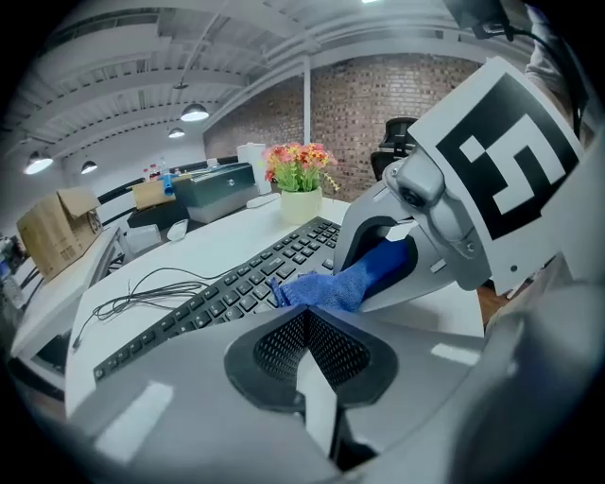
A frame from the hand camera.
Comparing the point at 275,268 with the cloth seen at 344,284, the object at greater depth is the point at 275,268.
